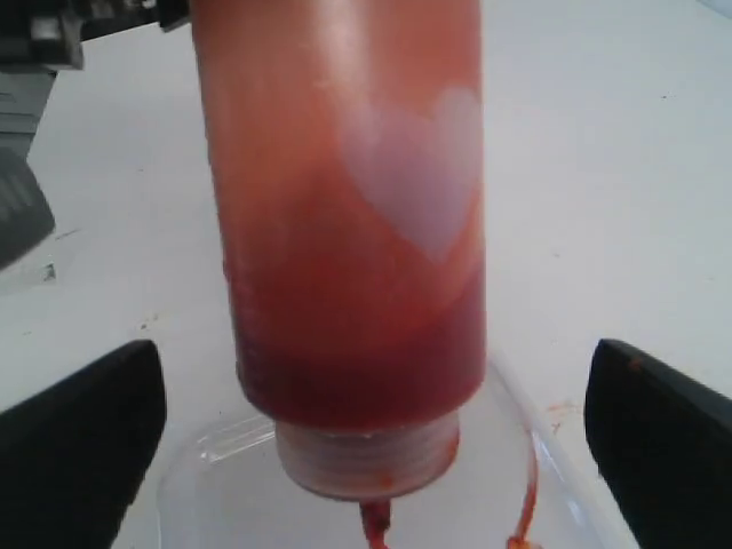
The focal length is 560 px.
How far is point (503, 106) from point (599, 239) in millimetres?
179

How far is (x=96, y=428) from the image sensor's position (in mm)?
95

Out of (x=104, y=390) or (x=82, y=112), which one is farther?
(x=82, y=112)

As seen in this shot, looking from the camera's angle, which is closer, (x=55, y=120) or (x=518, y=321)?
(x=518, y=321)

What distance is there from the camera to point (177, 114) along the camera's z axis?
58.1cm

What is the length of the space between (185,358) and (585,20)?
0.516 meters

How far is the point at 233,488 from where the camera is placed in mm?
295

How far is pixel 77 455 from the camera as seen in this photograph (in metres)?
0.090

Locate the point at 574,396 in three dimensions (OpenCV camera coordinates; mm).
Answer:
(112, 77, 302)

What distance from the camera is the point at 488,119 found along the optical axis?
0.494 meters

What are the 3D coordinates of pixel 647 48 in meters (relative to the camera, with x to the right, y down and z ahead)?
(0.265, -0.190, 0.533)

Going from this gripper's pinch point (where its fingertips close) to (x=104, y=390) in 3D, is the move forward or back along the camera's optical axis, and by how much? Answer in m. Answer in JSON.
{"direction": "back", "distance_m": 0.023}

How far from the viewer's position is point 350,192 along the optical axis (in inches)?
3.79

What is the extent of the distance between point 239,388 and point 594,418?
0.257 meters

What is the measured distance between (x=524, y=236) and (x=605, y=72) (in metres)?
0.224

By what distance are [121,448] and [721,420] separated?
9.9 centimetres

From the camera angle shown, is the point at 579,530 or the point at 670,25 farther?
the point at 670,25

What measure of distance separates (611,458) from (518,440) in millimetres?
190

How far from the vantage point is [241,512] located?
0.938 feet

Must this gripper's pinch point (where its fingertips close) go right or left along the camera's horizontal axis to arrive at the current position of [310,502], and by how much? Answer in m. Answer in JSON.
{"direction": "left", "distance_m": 0.029}

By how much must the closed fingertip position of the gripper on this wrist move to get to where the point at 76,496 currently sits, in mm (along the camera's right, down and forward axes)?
(-47, 5, -31)

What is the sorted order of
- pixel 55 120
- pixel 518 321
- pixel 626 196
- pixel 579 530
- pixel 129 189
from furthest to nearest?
pixel 55 120, pixel 129 189, pixel 626 196, pixel 518 321, pixel 579 530

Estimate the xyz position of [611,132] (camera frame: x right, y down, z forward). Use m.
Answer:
(0.197, -0.096, 0.455)

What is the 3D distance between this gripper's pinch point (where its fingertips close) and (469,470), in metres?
0.186

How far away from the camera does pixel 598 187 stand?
412 millimetres

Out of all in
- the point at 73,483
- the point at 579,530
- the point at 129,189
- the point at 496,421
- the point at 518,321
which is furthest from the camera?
the point at 129,189

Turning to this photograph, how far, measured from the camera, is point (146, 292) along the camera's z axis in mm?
409
